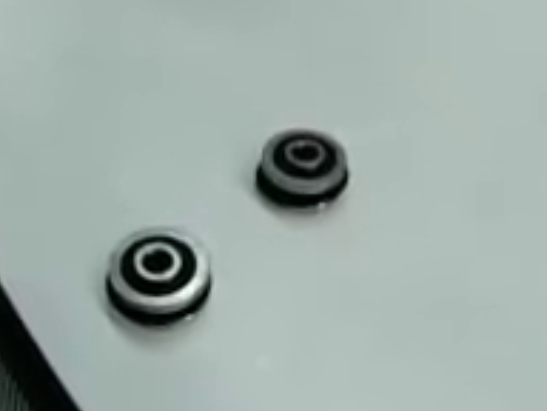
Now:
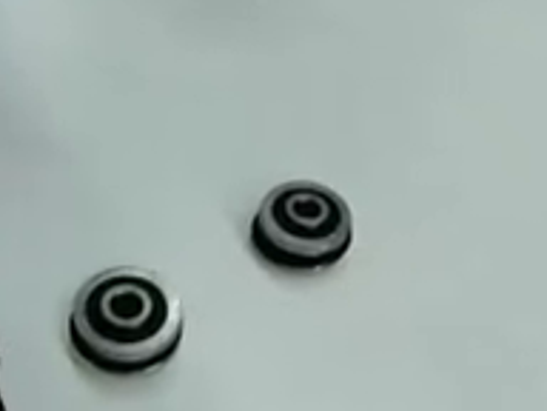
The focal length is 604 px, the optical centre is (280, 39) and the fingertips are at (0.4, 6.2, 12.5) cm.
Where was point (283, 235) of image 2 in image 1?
[286, 179]
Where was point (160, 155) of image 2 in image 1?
[157, 123]
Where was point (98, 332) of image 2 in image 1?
[134, 289]
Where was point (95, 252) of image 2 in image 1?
[117, 217]
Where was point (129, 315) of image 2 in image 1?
[161, 270]
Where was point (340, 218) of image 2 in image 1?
[336, 158]
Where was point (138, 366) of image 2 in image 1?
[174, 317]
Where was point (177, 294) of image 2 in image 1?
[202, 247]
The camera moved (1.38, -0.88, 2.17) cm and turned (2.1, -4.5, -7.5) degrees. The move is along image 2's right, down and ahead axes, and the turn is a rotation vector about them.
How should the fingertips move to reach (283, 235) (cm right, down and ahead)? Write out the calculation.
In image 1: (286, 179)
Lens distortion: small
With the camera's turn undone = (286, 179) rotated by (-2.1, 4.5, 7.5) degrees = (314, 206)
Parallax in x = 314 - 283 = 31 px
Pixels from centre = 314 - 280 = 34 px
Depth = (focal length · move right - pixels from centre · move ahead) / parallax = (604 · 1.38 - 34 · 2.17) / 31 = (833.52 - 73.78) / 31 = 759.74 / 31 = 24.5 cm
Right of the camera ≈ 0.1 cm
Down from the camera ≈ 8.2 cm
Offset = (right, down, depth) - fingertips = (0.1, 8.2, 24.5) - (0.4, 6.2, 12.5) = (-0.3, 2.0, 12.0) cm
If I closed now, would that point be between the fingertips? no
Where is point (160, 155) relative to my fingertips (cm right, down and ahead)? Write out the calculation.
In image 1: (157, 123)
Lens distortion: small
With the camera's turn undone = (157, 123) rotated by (-2.1, 4.5, 7.5) degrees = (194, 131)
Parallax in x = 194 - 160 = 34 px
Pixels from centre = 194 - 280 = -86 px
Depth = (focal length · move right - pixels from centre · move ahead) / parallax = (604 · 1.38 - (-86) · 2.17) / 34 = (833.52 - (-186.62)) / 34 = 1020.14 / 34 = 30.0 cm
Right of the camera ≈ -6.1 cm
Down from the camera ≈ 5.9 cm
Offset = (right, down, depth) - fingertips = (-6.1, 5.9, 30.0) - (0.4, 6.2, 12.5) = (-6.5, -0.3, 17.5) cm
If I closed now, would that point be between the fingertips? no
